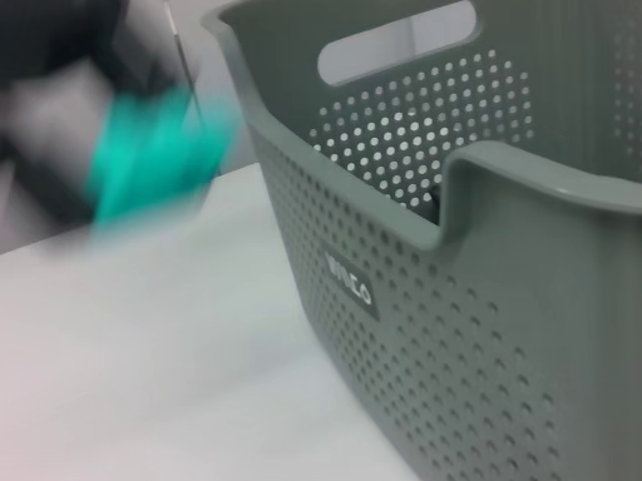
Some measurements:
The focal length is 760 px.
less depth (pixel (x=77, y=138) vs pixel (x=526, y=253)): Pixel (x=526, y=253).
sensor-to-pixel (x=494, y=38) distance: 19.4 inches.
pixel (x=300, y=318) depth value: 19.4 inches.
